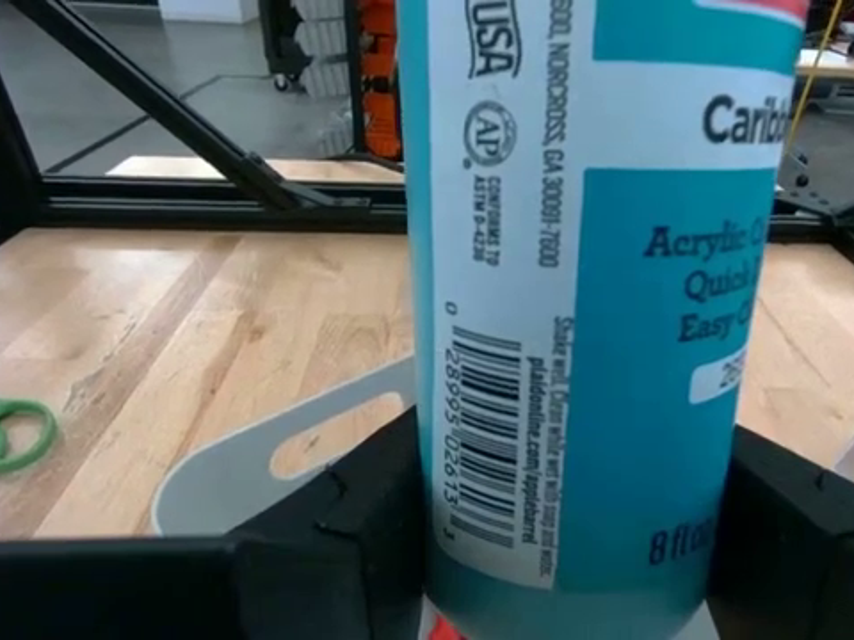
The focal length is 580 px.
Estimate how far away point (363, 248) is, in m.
0.48
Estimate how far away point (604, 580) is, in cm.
7.1
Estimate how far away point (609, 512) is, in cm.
6.8
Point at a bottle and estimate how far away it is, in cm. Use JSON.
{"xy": [596, 107], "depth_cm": 5.6}
